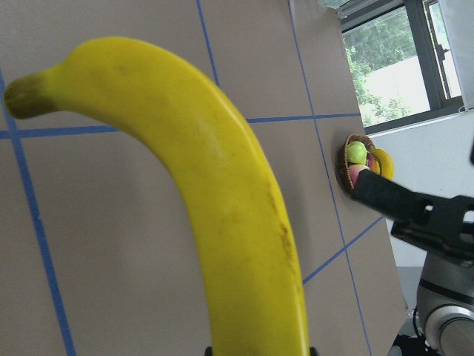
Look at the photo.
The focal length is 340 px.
Input: If the apple at (356, 150) were slid straight toward the banana at (127, 83), would it move left or right across the image? Return JSON.
Output: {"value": "left"}
Input: Assuming they are the same real size, which would fill more of this camera's frame, the banana at (127, 83) or the apple at (356, 150)? Return JSON.
Output: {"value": "the banana"}
Input: Mirror this picture across its horizontal midline: is the apple at (356, 150) now left or right of centre? Return JSON.
Output: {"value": "right"}
Input: Relative to the banana at (127, 83), is the camera's pointing error a leftward one? Return JSON.
Output: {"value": "no"}
